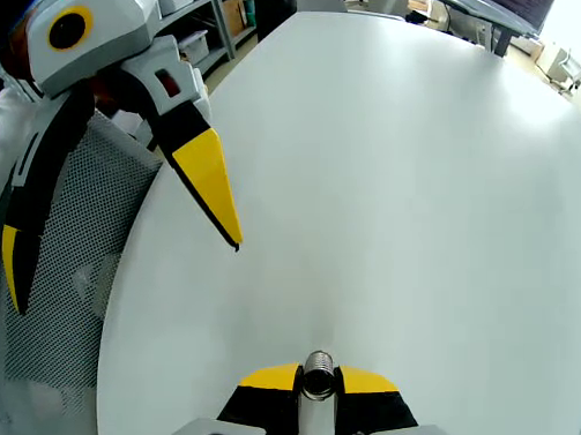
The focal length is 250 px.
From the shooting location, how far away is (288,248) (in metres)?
0.18

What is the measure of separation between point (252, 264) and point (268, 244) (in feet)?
0.07

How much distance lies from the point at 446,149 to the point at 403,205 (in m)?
0.09

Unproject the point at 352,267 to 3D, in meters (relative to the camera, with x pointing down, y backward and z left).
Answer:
(0.035, -0.169, -0.045)

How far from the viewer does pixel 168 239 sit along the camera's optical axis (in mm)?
201

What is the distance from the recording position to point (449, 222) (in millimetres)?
172

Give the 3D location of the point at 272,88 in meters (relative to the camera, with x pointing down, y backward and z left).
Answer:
(-0.161, -0.274, 0.026)

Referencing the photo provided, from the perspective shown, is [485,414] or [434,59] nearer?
[485,414]

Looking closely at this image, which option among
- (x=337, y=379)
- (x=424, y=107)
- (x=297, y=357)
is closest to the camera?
(x=337, y=379)

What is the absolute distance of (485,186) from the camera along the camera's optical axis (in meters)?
0.18

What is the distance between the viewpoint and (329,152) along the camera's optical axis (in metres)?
0.22

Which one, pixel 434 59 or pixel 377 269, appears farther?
pixel 434 59

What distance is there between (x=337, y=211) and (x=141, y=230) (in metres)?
0.19

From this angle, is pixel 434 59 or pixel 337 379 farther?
pixel 434 59

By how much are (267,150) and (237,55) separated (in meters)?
2.08

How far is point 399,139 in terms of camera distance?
0.21 meters

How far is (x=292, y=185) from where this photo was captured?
8.08 inches

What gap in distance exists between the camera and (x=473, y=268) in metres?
0.15

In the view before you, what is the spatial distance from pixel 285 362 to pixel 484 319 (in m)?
0.16

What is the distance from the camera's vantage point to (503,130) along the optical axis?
212 millimetres

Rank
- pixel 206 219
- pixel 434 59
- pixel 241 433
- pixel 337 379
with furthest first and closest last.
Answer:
pixel 434 59 → pixel 206 219 → pixel 337 379 → pixel 241 433

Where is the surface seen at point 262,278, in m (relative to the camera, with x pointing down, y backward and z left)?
(0.044, -0.174, 0.021)

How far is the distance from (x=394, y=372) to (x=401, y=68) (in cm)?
36.1
